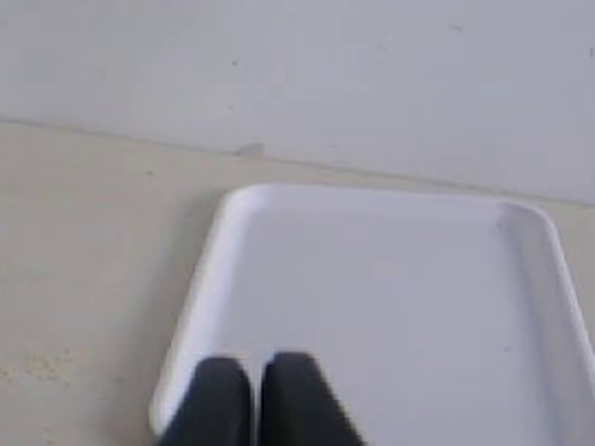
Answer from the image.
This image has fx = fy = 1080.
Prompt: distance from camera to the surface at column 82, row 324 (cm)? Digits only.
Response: 54.6

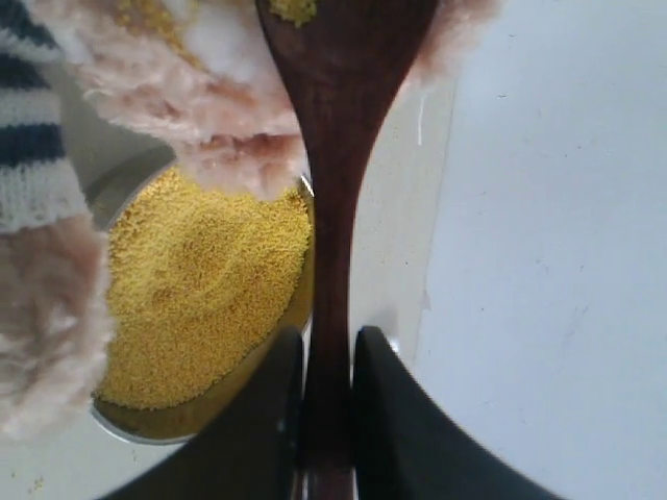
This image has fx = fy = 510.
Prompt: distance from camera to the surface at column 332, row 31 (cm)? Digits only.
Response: 9.9

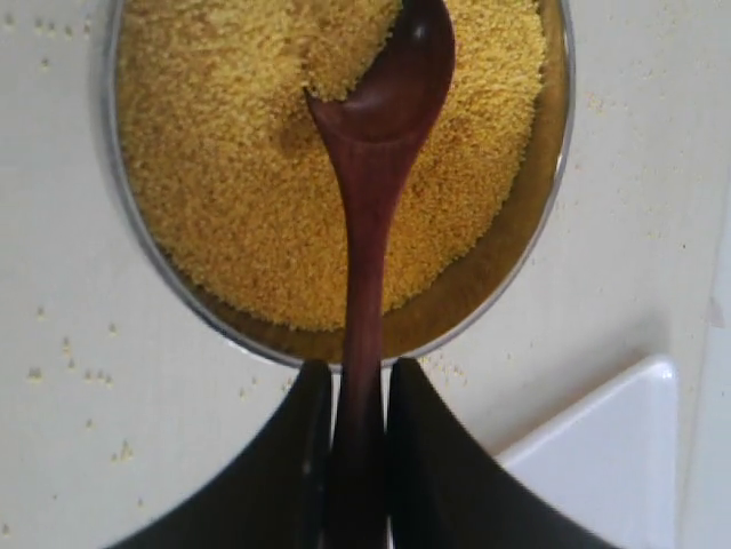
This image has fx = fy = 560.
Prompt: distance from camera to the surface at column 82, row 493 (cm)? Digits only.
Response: 18.1

